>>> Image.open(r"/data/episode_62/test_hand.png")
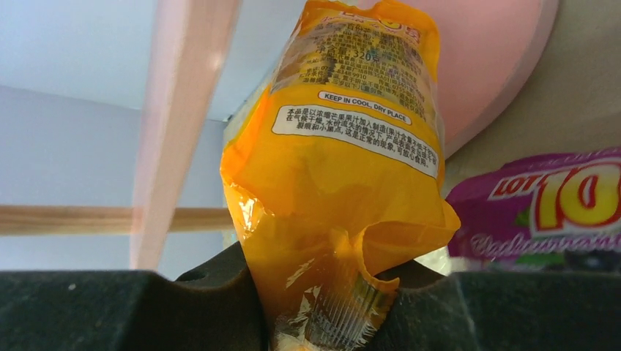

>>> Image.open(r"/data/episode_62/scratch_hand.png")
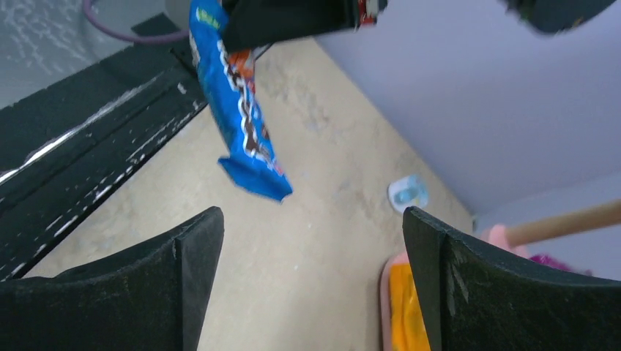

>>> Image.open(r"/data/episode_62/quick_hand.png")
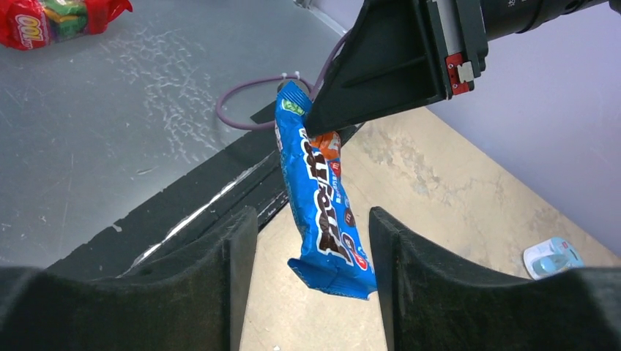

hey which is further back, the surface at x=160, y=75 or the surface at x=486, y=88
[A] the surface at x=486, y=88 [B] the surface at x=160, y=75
A
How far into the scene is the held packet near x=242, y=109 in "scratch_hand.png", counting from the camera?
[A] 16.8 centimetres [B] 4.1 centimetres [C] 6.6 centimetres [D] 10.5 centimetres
A
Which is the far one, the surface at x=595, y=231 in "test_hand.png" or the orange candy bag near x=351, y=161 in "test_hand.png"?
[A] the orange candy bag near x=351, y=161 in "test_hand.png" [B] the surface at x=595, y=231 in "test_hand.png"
B
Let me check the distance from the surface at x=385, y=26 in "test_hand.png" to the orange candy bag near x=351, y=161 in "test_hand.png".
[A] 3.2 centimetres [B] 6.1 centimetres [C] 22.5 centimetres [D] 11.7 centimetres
B
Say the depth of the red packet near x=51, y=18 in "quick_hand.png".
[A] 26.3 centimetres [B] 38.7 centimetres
B
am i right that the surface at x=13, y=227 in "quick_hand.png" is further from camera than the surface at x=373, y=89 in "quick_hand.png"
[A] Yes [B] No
A
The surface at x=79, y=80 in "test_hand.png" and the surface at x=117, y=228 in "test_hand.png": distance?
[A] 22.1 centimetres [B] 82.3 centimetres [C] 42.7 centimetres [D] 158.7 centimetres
C
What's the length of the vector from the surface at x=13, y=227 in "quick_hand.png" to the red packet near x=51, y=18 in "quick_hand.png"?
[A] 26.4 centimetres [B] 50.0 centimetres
A
